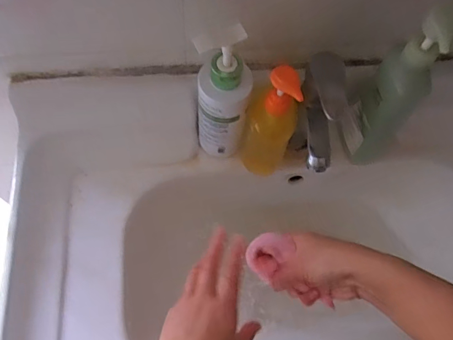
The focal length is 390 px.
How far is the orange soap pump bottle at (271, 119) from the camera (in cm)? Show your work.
Opposite edges: (289, 65), (253, 173)
Real size ≈ 15.0 cm
Size in pixels = √((289 - 253)² + (173 - 65)²) = 114 px
Distance from the camera = focal length · real size / size in pixels = 390 · 15.0 / 114 = 51.3 cm
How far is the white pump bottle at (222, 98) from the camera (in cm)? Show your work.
Opposite edges: (220, 26), (229, 157)
Real size ≈ 16.8 cm
Size in pixels = √((229 - 220)² + (157 - 26)²) = 131 px
Distance from the camera = focal length · real size / size in pixels = 390 · 16.8 / 131 = 50.0 cm
